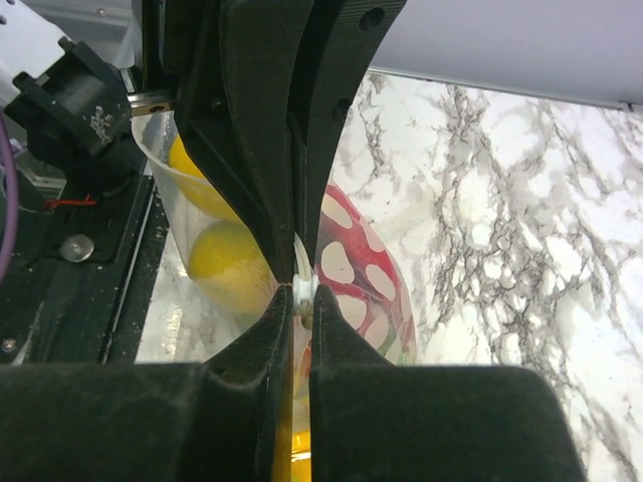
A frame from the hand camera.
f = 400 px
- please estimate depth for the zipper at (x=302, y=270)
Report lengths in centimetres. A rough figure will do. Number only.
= 16
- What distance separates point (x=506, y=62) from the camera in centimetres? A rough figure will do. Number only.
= 60
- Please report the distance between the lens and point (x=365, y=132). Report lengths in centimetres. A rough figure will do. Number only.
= 51
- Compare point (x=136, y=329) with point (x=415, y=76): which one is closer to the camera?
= point (x=136, y=329)
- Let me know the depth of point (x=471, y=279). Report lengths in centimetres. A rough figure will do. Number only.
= 43
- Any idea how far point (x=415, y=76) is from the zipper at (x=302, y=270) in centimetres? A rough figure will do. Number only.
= 51
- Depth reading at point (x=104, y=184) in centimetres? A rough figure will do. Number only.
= 40
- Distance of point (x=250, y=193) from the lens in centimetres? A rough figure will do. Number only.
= 16
